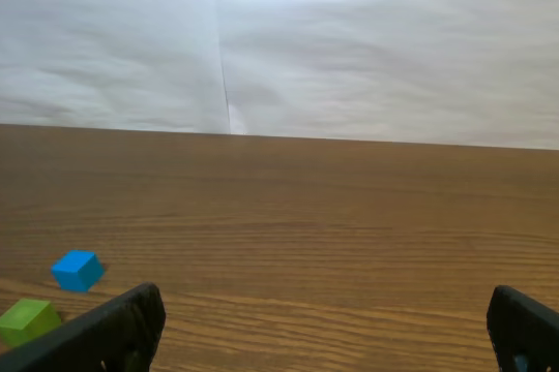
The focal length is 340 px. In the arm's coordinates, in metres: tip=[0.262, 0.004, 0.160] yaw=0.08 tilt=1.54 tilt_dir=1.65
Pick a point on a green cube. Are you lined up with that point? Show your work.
Green cube: at (30, 319)
Spot straight below the gripper: below the picture
Gap right in the picture ~ -0.227 m
Gap up in the picture ~ 0.099 m
Picture right, in the arm's axes = (cos(yaw), sin(yaw)) = (cos(0.08), sin(0.08)) = (0.997, 0.080)
Picture up, in the arm's axes = (-sin(yaw), cos(yaw)) = (-0.080, 0.997)
Move = gap right * picture right + gap up * picture up = -0.227 * (0.997, 0.080) + 0.099 * (-0.080, 0.997) = (-0.234, 0.081) m
New position = tip + move = (0.262, 0.004) + (-0.234, 0.081) = (0.028, 0.085) m
Distance to move = sqrt((-0.234)**2 + 0.081**2) = 0.248 m
Lined up (within 0.02 m)? 0.248 >= 0.02, so no
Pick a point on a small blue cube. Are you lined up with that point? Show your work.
Small blue cube: at (76, 269)
Spot straight below the gripper: below the picture
Gap right in the picture ~ -0.228 m
Gap up in the picture ~ 0.155 m
Picture right, in the arm's axes = (cos(yaw), sin(yaw)) = (cos(0.08), sin(0.08)) = (0.997, 0.080)
Picture up, in the arm's axes = (-sin(yaw), cos(yaw)) = (-0.080, 0.997)
Move = gap right * picture right + gap up * picture up = -0.228 * (0.997, 0.080) + 0.155 * (-0.080, 0.997) = (-0.240, 0.136) m
New position = tip + move = (0.262, 0.004) + (-0.240, 0.136) = (0.022, 0.140) m
Distance to move = sqrt((-0.240)**2 + 0.136**2) = 0.276 m
Lined up (within 0.02 m)? 0.276 >= 0.02, so no
